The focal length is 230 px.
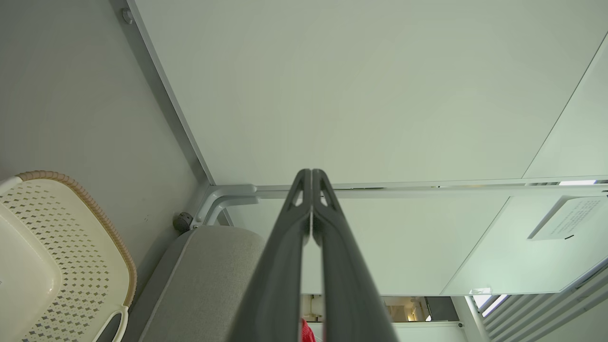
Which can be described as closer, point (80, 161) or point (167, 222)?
point (80, 161)

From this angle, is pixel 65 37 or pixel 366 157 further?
pixel 366 157

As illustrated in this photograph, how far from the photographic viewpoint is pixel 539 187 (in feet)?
2.690

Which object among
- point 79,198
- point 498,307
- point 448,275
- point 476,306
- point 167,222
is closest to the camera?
point 79,198

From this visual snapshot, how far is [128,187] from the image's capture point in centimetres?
59.7

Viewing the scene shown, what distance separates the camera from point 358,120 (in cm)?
69.7

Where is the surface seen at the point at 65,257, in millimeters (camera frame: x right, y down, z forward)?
(-443, 173, 406)

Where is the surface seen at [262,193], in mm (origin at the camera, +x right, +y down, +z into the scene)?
(-164, 114, 924)

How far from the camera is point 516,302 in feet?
8.083

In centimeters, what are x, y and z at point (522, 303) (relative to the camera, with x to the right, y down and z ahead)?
(236.1, 150.7, 238.7)

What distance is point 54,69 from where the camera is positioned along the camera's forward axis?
42.2cm

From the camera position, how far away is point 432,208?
929mm

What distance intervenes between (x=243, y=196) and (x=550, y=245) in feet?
4.771

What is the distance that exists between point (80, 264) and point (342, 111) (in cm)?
68.7

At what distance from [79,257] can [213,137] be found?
0.456m

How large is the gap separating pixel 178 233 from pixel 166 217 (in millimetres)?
88

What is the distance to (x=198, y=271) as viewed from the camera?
58.5 cm

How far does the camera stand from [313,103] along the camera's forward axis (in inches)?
26.36

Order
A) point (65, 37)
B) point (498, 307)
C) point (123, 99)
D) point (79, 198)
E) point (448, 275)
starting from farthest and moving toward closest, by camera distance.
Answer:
point (498, 307)
point (448, 275)
point (123, 99)
point (65, 37)
point (79, 198)

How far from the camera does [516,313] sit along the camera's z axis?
2.454 metres

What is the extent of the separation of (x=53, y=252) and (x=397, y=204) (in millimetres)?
977

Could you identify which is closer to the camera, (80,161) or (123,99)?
(80,161)

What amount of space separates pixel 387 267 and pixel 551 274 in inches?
37.65
